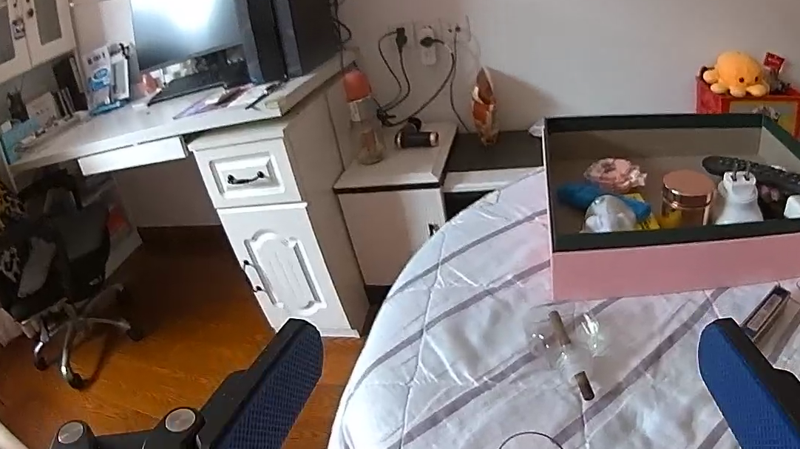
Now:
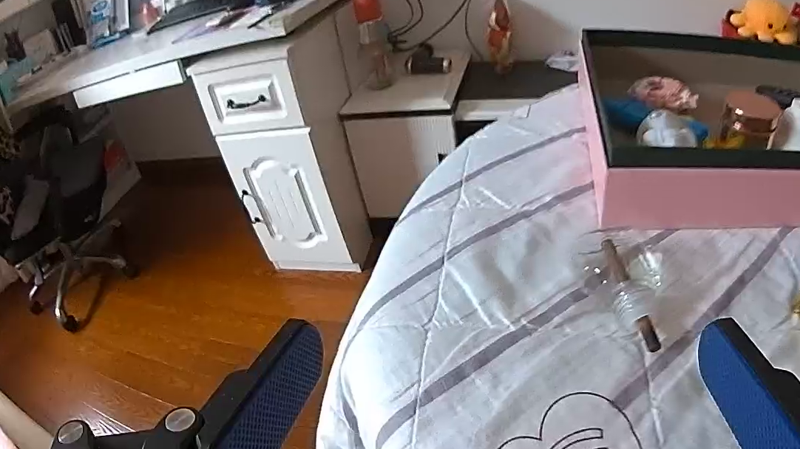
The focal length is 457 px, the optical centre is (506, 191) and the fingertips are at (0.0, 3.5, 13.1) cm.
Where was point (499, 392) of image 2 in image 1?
[464, 433]
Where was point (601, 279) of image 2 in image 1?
[545, 344]
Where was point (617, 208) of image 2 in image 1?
[565, 284]
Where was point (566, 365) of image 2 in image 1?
[517, 413]
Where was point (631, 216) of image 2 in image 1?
[579, 289]
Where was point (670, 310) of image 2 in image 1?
[605, 367]
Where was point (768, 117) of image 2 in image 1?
[702, 193]
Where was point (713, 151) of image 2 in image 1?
[648, 231]
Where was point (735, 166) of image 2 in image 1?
[667, 243]
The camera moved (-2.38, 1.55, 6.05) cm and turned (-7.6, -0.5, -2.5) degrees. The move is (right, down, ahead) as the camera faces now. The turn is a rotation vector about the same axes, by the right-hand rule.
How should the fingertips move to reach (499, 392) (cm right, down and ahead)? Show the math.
In image 1: (464, 433)
Lens distortion: too large to triangulate
Estimated depth ~ 18.8 cm
Right of the camera ~ -0.3 cm
Down from the camera ~ 8.9 cm
From the fingertips = (right, down, depth) - fingertips = (-0.3, 8.9, 18.8) - (0.0, 3.5, 13.1) = (-0.3, 5.4, 5.7) cm
Between the fingers? no
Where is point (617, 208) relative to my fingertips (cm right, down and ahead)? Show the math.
In image 1: (565, 284)
Lens distortion: small
Corrected for the turn = (565, 284) rotated by (7.6, 0.5, 2.5) degrees = (565, 225)
Shift in x = 565 - 617 = -52 px
Pixels from centre = 565 - 506 = 59 px
Depth = (focal length * move right - pixels from centre * move ahead) / shift = (457 * (-2.38) - 59 * 6.05) / (-52) = (-1087.66 - 356.95) / (-52) = -1444.61 / (-52) = 27.8 cm
Right of the camera = (x - centre x) * depth / focal length = (617 - 506) * 27.8 / 457 = 6.8 cm
Down from the camera = (y - centre y) * depth / focal length = (208 - 191) * 27.8 / 457 = 1.0 cm
From the fingertips = (right, down, depth) - fingertips = (6.8, 1.0, 27.8) - (0.0, 3.5, 13.1) = (6.8, -2.5, 14.7) cm
Between the fingers? no
